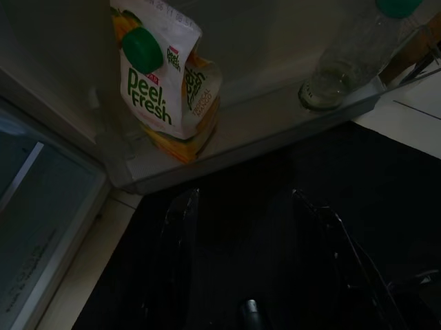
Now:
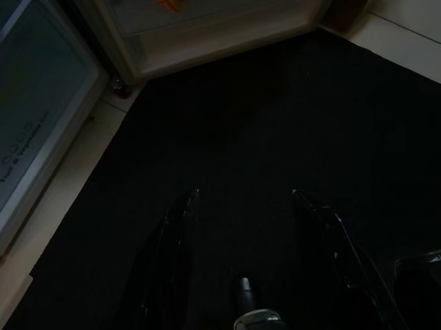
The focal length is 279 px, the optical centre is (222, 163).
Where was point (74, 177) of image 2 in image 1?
[81, 282]
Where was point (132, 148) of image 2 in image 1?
[141, 246]
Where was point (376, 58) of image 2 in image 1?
[384, 139]
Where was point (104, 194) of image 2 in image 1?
[113, 299]
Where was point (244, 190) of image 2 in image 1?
[257, 289]
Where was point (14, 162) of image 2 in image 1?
[21, 288]
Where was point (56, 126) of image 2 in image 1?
[63, 238]
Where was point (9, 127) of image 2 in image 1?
[17, 261]
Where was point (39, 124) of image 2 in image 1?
[47, 243]
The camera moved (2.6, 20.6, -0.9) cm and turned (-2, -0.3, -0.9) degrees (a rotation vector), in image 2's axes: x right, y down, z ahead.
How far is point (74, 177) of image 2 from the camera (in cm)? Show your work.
In image 1: (81, 282)
Lens distortion: small
With the camera's turn undone = (81, 282) rotated by (2, 0.3, 0.9) degrees = (83, 268)
Shift in y = 268 - 177 = 91 px
Pixels from centre = 268 - 163 = 105 px
Depth = (focal length * move down - pixels from centre * move ahead) / shift = (279 * 20.6 - 105 * (-0.9)) / 91 = (5747.4 - (-94.5)) / 91 = 5841.9 / 91 = 64.2 cm
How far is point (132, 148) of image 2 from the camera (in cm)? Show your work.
In image 1: (141, 246)
Lens distortion: small
With the camera's turn undone = (141, 246) rotated by (2, 0.3, 0.9) degrees = (142, 234)
Shift in y = 234 - 148 = 86 px
Pixels from centre = 234 - 163 = 71 px
Depth = (focal length * move down - pixels from centre * move ahead) / shift = (279 * 20.6 - 71 * (-0.9)) / 86 = (5747.4 - (-63.9)) / 86 = 5811.3 / 86 = 67.6 cm
